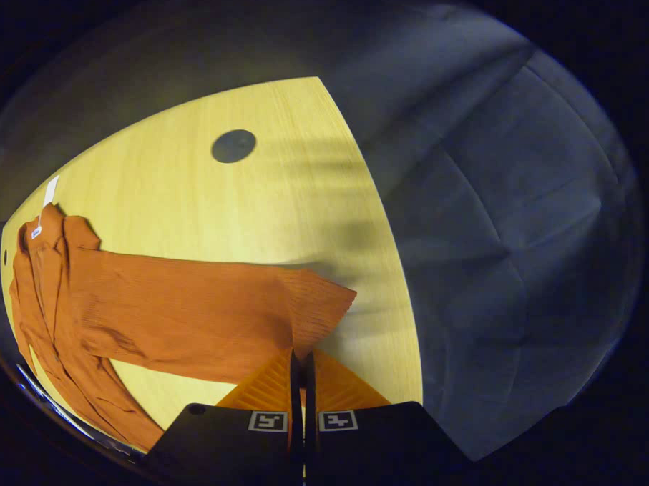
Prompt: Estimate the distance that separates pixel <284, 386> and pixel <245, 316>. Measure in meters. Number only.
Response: 0.101

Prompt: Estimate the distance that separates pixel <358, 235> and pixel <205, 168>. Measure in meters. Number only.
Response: 0.178

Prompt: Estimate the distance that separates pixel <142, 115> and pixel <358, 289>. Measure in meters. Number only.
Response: 0.449

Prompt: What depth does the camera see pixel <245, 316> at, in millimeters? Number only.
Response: 178

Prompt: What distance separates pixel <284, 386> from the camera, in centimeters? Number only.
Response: 8.9

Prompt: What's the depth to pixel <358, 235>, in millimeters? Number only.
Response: 205

